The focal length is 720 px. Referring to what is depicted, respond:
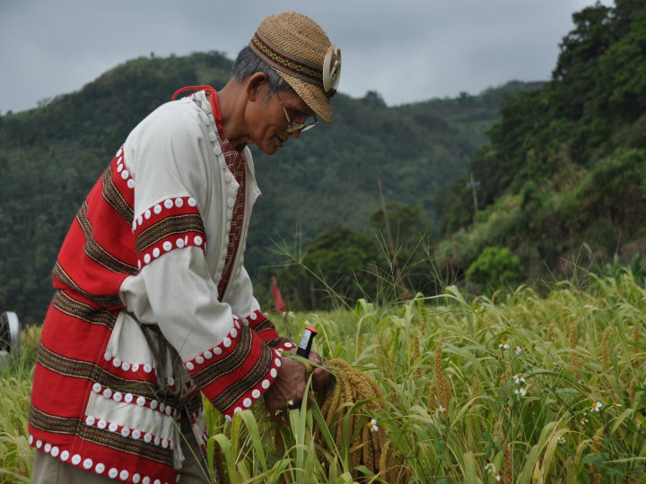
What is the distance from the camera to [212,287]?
1.89 metres

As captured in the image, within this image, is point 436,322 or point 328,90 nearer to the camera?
point 328,90

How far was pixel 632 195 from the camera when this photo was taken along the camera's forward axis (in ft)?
62.0

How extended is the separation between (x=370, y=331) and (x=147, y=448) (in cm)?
192

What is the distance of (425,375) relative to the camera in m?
2.78

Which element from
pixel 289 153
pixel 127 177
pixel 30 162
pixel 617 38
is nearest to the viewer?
pixel 127 177

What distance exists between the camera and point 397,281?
2953 millimetres

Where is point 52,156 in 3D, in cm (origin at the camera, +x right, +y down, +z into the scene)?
(-2434, -771, 6494)

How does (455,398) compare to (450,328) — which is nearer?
(455,398)

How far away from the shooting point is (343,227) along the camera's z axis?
111 ft

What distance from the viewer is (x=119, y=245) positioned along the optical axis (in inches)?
74.9

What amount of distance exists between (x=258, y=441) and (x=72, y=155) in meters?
67.0

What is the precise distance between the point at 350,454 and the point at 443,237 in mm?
33802

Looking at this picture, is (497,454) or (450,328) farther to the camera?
(450,328)

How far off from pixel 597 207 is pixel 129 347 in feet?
64.5

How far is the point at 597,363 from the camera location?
109 inches

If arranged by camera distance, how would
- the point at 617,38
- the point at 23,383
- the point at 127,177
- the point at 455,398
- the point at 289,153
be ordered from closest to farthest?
the point at 127,177, the point at 455,398, the point at 23,383, the point at 617,38, the point at 289,153

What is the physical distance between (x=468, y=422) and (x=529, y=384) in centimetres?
23

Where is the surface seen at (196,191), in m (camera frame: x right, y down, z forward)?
(-0.33, -0.13, 1.89)

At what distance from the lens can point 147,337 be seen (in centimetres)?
192

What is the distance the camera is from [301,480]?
1.97 metres

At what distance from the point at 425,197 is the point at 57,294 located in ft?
235

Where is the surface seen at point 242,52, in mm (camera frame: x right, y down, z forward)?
(-234, -554, 2105)
